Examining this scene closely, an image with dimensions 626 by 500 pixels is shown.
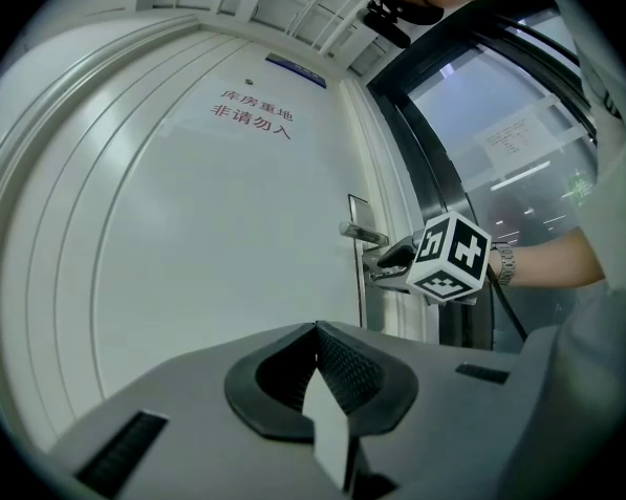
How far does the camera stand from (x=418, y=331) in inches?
12.74

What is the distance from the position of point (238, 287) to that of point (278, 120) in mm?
381

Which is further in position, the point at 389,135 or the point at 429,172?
the point at 389,135

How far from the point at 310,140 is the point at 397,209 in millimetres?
295

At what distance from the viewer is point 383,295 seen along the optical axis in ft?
1.11

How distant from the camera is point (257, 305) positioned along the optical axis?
0.21m

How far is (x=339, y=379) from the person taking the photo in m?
0.08

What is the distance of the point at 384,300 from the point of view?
0.34m

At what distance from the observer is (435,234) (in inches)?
6.20

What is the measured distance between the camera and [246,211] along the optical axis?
0.23m

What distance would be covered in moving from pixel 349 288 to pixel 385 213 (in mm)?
221

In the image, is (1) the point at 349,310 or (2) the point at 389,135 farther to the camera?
(2) the point at 389,135

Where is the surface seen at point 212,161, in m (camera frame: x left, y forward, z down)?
(0.167, 0.215, -0.145)

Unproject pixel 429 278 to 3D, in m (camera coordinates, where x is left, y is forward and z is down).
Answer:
(-0.129, 0.151, 0.032)

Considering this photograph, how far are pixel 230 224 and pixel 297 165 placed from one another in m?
0.19

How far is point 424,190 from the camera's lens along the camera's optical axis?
1.857 feet

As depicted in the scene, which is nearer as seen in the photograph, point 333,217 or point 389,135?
point 333,217
